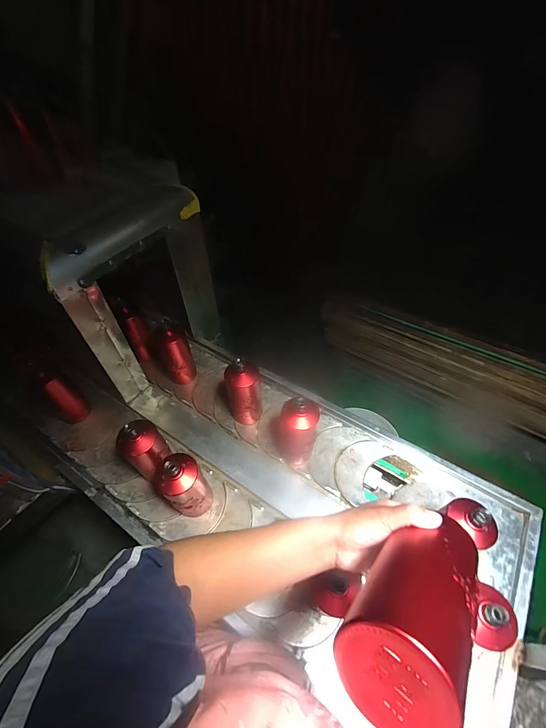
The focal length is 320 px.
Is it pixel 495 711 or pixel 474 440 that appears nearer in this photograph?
pixel 495 711

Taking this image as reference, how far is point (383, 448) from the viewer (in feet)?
2.604

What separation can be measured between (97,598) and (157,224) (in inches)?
27.85

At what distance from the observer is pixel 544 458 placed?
1379 mm

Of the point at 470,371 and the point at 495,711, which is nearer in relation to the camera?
the point at 495,711

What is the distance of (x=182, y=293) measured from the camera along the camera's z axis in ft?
2.968

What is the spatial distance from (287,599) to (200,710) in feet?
1.586

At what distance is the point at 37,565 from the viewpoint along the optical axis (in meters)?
1.236

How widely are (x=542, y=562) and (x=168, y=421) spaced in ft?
5.184

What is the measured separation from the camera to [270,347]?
1.709 meters

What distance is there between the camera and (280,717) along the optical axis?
21.9 cm

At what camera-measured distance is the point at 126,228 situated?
27.14 inches

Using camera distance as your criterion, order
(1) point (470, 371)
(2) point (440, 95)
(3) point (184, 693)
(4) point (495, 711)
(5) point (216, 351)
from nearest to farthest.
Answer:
(3) point (184, 693)
(4) point (495, 711)
(5) point (216, 351)
(2) point (440, 95)
(1) point (470, 371)

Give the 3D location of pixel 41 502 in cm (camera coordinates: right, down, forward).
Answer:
(-56.2, 33.7, 75.6)

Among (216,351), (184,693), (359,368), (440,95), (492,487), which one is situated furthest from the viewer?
(359,368)

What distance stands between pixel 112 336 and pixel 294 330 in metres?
1.040

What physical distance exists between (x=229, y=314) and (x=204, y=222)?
46.1cm

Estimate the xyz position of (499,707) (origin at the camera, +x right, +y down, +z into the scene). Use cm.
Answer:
(36.6, 55.8, 49.8)

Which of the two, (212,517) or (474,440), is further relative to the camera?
(474,440)

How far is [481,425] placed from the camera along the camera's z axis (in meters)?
1.473

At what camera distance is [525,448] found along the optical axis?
141.2 centimetres

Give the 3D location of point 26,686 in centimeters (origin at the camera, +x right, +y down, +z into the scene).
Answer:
(-11.5, 15.1, 14.1)

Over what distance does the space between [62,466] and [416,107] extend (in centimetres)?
162.6
